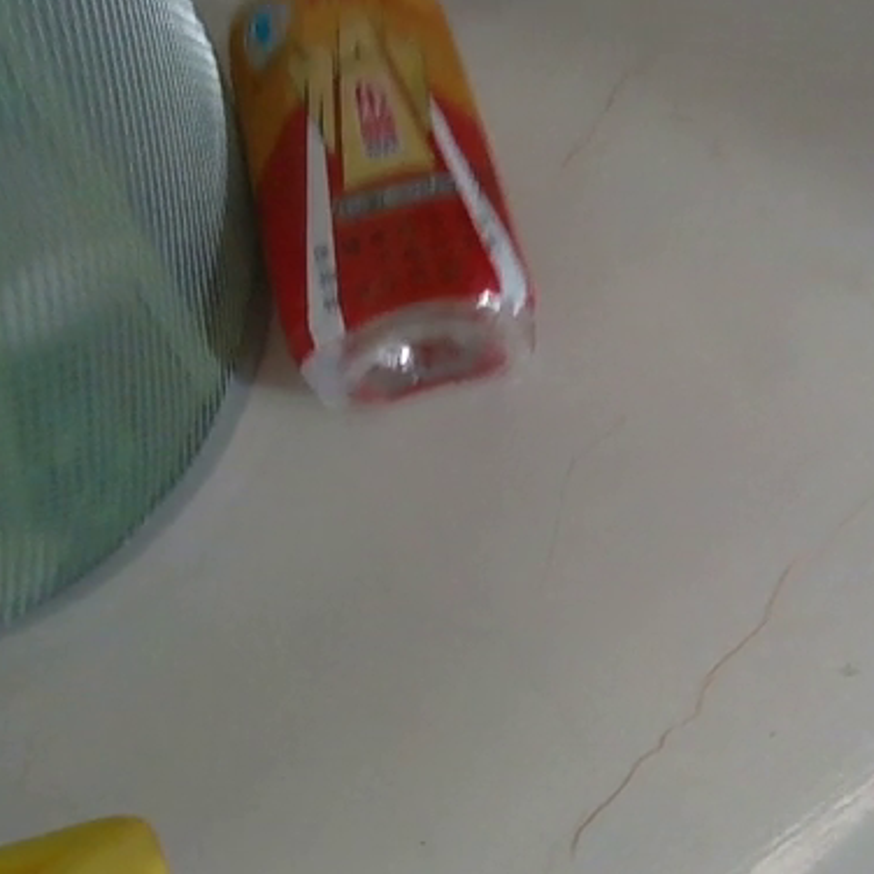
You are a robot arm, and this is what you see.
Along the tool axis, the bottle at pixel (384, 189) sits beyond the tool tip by 14.4cm.
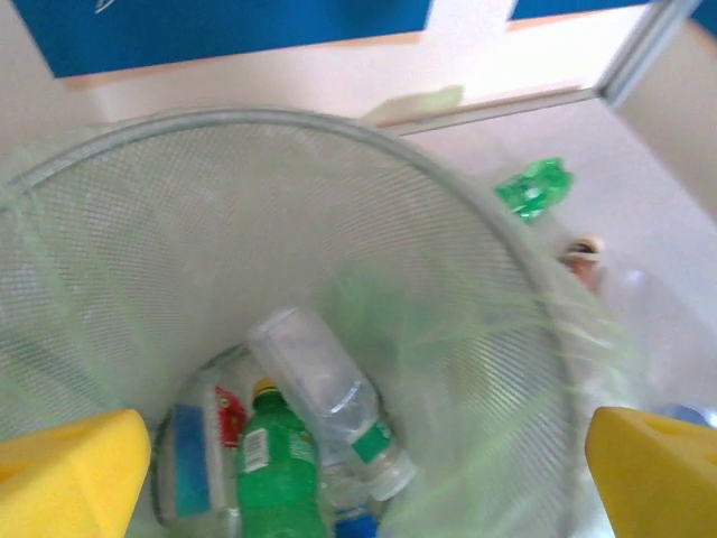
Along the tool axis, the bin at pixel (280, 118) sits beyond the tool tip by 16.5cm.
